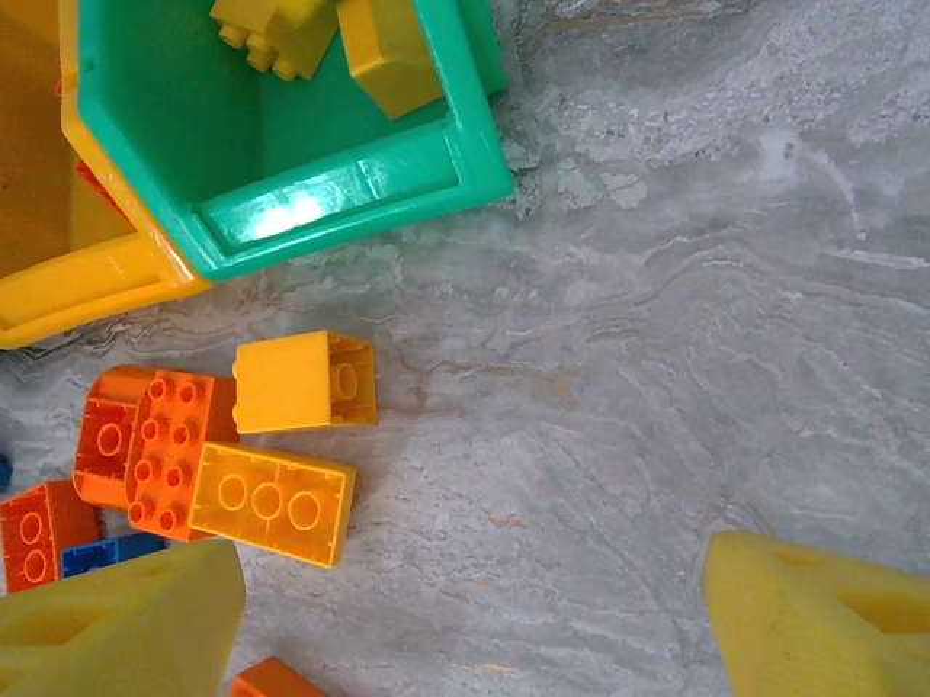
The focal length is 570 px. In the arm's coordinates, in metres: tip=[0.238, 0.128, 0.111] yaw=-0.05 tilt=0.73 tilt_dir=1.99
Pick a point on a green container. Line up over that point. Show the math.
Green container: pixel (272, 199)
Spot straight below the gripper: (586, 511)
Offset right in the picture ≈ -0.088 m
Offset up in the picture ≈ 0.105 m
Picture right, in the arm's axes = (cos(yaw), sin(yaw)) = (cos(-0.05), sin(-0.05)) = (0.999, -0.050)
Picture up, in the arm's axes = (-sin(yaw), cos(yaw)) = (0.050, 0.999)
Move = offset right · picture right + offset up · picture up = -0.088 · (0.999, -0.050) + 0.105 · (0.050, 0.999) = (-0.083, 0.109) m
Target = tip + move = (0.238, 0.128) + (-0.083, 0.109) = (0.155, 0.237) m
Distance to move = √((-0.083)² + 0.109²) = 0.137 m
Lined up to begin with (within 0.02 m)? 0.137 ≥ 0.02, so no
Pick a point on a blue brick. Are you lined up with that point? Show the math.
Blue brick: pixel (85, 558)
Spot straight below the gripper: (586, 511)
Offset right in the picture ≈ -0.198 m
Offset up in the picture ≈ -0.019 m
Picture right, in the arm's axes = (cos(yaw), sin(yaw)) = (cos(-0.05), sin(-0.05)) = (0.999, -0.050)
Picture up, in the arm's axes = (-sin(yaw), cos(yaw)) = (0.050, 0.999)
Move = offset right · picture right + offset up · picture up = -0.198 · (0.999, -0.050) + (-0.019) · (0.050, 0.999) = (-0.199, -0.009) m
Target = tip + move = (0.238, 0.128) + (-0.199, -0.009) = (0.039, 0.119) m
Distance to move = √((-0.199)² + (-0.009)²) = 0.199 m
Lined up (within 0.02 m)? 0.199 ≥ 0.02, so no
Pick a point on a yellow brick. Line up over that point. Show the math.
Yellow brick: pixel (305, 381)
Spot straight below the gripper: (586, 511)
Offset right in the picture ≈ -0.084 m
Offset up in the picture ≈ 0.045 m
Picture right, in the arm's axes = (cos(yaw), sin(yaw)) = (cos(-0.05), sin(-0.05)) = (0.999, -0.050)
Picture up, in the arm's axes = (-sin(yaw), cos(yaw)) = (0.050, 0.999)
Move = offset right · picture right + offset up · picture up = -0.084 · (0.999, -0.050) + 0.045 · (0.050, 0.999) = (-0.082, 0.049) m
Target = tip + move = (0.238, 0.128) + (-0.082, 0.049) = (0.156, 0.177) m
Distance to move = √((-0.082)² + 0.049²) = 0.096 m
Lined up to begin with (within 0.02 m)? 0.096 ≥ 0.02, so no
